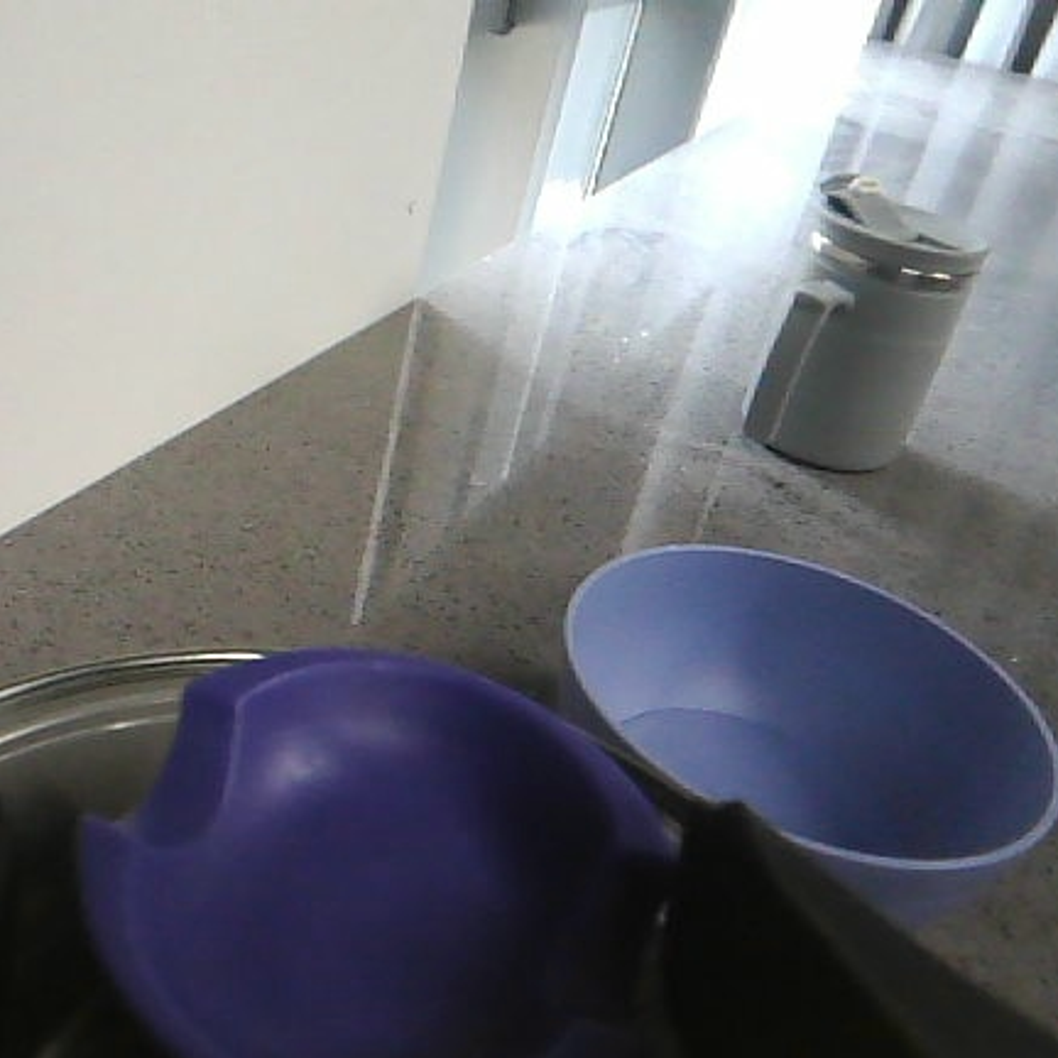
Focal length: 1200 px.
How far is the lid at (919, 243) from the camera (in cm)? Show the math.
Real size ≈ 8.4 cm
Edges: (824, 196), (975, 271)
Size in the image = √((975 - 824)² + (271 - 196)²) = 169 px
Depth = focal length × real size / size in the image = 1200 × 8.4 / 169 = 59.6 cm
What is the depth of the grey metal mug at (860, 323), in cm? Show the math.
Real size ≈ 14.1 cm
Edges: (803, 460), (909, 207)
Size in the image = √((909 - 803)² + (460 - 207)²) = 274 px
Depth = focal length × real size / size in the image = 1200 × 14.1 / 274 = 61.8 cm
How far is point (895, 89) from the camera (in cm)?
166.7
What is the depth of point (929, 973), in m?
0.084
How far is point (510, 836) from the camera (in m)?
0.131
